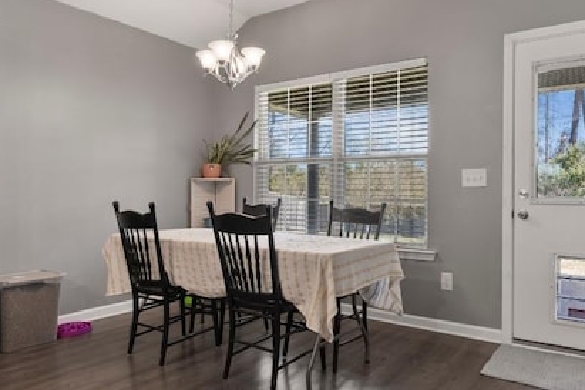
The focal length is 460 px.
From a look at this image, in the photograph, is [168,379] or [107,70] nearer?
[168,379]

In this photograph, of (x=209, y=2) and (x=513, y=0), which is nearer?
(x=513, y=0)

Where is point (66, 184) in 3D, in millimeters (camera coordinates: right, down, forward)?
(-1832, -93, 4025)

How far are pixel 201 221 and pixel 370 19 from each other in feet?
8.38

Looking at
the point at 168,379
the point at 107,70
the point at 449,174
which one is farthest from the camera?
the point at 107,70

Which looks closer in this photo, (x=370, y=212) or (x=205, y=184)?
(x=370, y=212)

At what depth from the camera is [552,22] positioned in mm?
2962

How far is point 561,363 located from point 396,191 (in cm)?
172

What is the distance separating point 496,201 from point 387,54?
1518mm

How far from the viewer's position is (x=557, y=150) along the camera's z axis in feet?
9.73

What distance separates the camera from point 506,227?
10.4 ft

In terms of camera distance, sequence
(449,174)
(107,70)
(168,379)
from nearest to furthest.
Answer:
(168,379), (449,174), (107,70)

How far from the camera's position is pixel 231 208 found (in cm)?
491

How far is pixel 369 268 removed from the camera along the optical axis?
8.84 ft

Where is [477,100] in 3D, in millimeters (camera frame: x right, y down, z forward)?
(1382, -706, 3308)

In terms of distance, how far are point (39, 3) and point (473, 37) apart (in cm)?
339

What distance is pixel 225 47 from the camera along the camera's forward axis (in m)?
3.14

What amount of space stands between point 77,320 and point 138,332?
66 centimetres

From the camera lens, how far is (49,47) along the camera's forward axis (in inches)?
154

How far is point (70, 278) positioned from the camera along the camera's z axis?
4.09 metres

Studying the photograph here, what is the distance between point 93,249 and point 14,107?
129cm

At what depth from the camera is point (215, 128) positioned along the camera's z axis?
5151 millimetres

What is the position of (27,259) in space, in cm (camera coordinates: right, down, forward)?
(-202, 49, 384)
